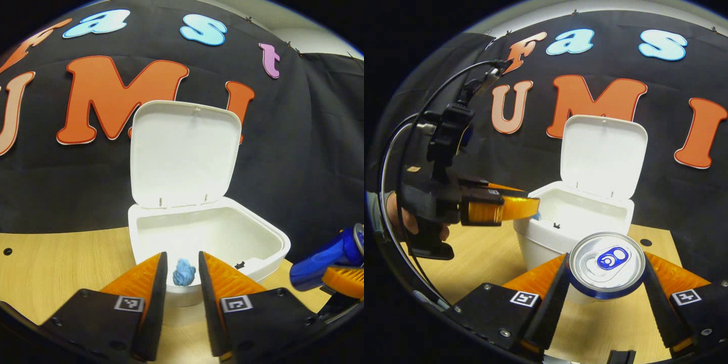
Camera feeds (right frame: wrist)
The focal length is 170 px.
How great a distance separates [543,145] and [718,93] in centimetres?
62.8

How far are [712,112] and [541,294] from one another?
0.571m

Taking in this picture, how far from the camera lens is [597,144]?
0.278 metres

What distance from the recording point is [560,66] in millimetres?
425

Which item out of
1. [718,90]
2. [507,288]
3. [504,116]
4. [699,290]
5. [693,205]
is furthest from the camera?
[504,116]

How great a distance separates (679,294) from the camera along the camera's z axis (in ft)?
0.143

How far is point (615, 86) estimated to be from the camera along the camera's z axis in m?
0.363

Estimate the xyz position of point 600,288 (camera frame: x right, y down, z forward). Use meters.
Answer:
(0.033, 0.092, 0.092)

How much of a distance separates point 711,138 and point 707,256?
0.582 m

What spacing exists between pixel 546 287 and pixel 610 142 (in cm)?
26.4

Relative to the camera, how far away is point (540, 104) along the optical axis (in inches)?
20.40

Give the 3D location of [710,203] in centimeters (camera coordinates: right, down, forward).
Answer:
(52.8, 8.2, 31.8)

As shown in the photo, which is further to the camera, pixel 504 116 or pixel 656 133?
pixel 504 116

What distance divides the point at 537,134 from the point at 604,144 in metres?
0.350

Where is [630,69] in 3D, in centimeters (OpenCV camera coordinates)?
(20.2, -38.4, 31.8)

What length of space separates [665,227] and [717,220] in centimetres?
21.9

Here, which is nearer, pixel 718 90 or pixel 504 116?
pixel 718 90

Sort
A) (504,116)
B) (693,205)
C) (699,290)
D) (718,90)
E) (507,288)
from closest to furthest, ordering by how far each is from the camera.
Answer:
(699,290) < (507,288) < (718,90) < (693,205) < (504,116)

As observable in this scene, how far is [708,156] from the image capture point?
283mm

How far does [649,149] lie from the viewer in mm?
389

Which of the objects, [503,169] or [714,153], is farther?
[503,169]

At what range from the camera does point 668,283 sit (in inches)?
2.48

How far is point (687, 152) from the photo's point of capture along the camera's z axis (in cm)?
32.4
